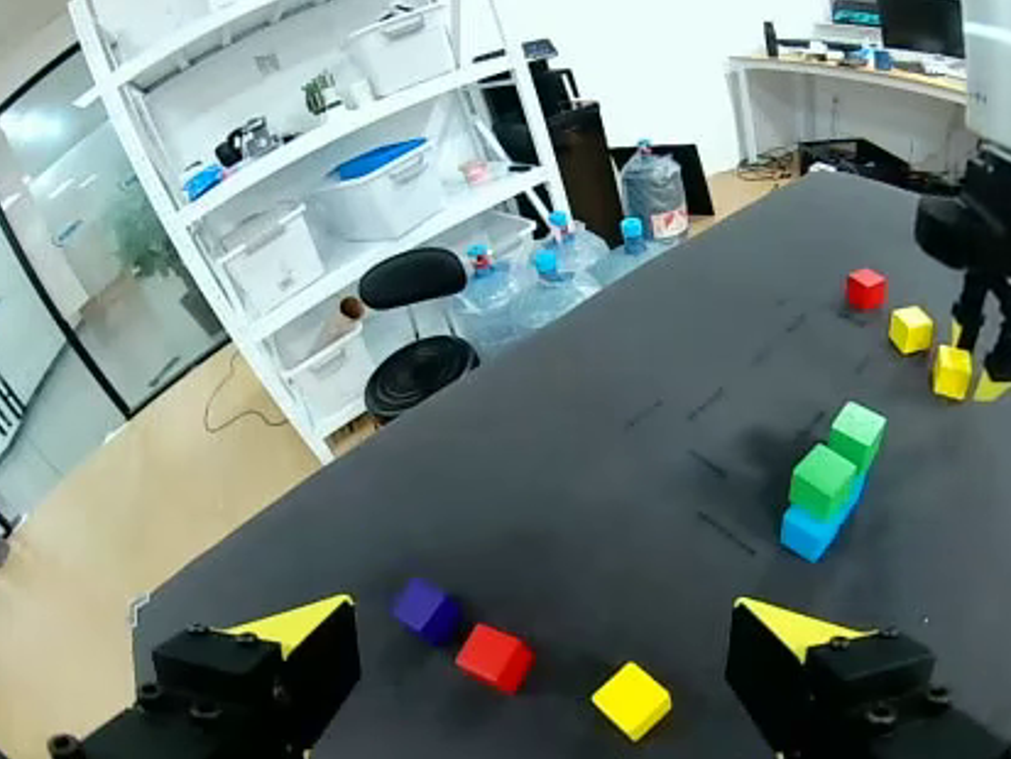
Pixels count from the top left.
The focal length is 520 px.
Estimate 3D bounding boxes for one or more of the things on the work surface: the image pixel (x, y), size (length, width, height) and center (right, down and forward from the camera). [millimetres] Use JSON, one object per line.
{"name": "red cube", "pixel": [490, 654], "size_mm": [33, 29, 30], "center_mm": [-6, 167, 272]}
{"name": "blue cube", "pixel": [804, 534], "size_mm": [56, 27, 31], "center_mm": [197, 92, 264]}

